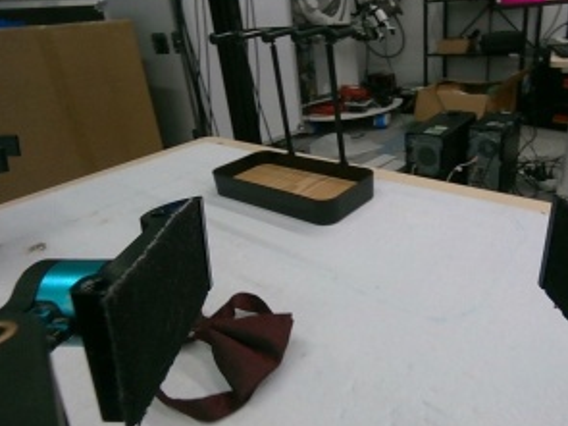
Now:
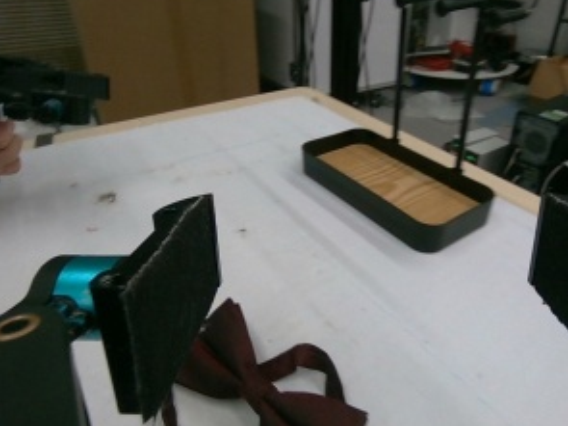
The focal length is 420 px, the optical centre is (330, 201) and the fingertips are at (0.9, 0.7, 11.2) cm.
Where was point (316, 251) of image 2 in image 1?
[239, 242]
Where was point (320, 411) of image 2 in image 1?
[255, 323]
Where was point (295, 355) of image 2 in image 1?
[233, 303]
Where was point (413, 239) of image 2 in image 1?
[314, 217]
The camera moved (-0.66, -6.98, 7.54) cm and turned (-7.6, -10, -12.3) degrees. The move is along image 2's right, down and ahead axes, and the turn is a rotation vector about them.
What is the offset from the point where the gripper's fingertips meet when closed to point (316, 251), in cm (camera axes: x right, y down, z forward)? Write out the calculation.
Match in image 1: (239, 242)
Lens distortion: small
Corrected for the turn = (239, 242) rotated by (7.6, 10, 12.3) degrees = (313, 174)
Disparity in y = 174 - 251 = -77 px
Pixels from centre = 174 - 201 = -27 px
Depth = (focal length · move down - pixels from centre · move ahead) / disparity = (420 · (-6.98) - (-27) · 7.54) / (-77) = (-2931.6 - (-203.58)) / (-77) = -2728.02 / (-77) = 35.4 cm
Right of the camera = (x - centre x) · depth / focal length = (316 - 330) · 35.4 / 420 = -1.2 cm
Down from the camera = (y - centre y) · depth / focal length = (251 - 201) · 35.4 / 420 = 4.2 cm
From the fingertips = (right, down, depth) - fingertips = (-1.2, 4.2, 35.4) - (0.9, 0.7, 11.2) = (-2.1, 3.5, 24.2) cm
Between the fingers? no
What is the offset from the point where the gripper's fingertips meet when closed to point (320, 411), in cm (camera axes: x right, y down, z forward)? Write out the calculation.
Match in image 1: (255, 323)
Lens distortion: small
Corrected for the turn = (255, 323) rotated by (7.6, 10, 12.3) degrees = (312, 253)
Disparity in y = 253 - 411 = -158 px
Pixels from centre = 253 - 201 = 52 px
Depth = (focal length · move down - pixels from centre · move ahead) / disparity = (420 · (-6.98) - 52 · 7.54) / (-158) = (-2931.6 - 392.08) / (-158) = -3323.68 / (-158) = 21.0 cm
Right of the camera = (x - centre x) · depth / focal length = (320 - 330) · 21.0 / 420 = -0.5 cm
Down from the camera = (y - centre y) · depth / focal length = (411 - 201) · 21.0 / 420 = 10.5 cm
From the fingertips = (right, down, depth) - fingertips = (-0.5, 10.5, 21.0) - (0.9, 0.7, 11.2) = (-1.4, 9.8, 9.8) cm
Between the fingers? no
